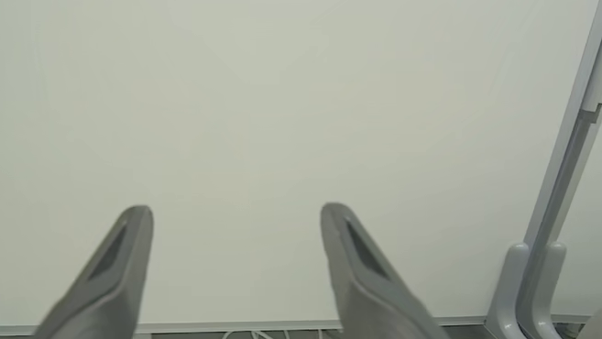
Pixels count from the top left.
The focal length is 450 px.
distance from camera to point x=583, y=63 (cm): 76.8
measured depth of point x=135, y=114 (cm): 63.8
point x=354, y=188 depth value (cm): 75.5
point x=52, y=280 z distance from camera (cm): 69.5
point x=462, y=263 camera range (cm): 85.7
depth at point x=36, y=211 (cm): 65.2
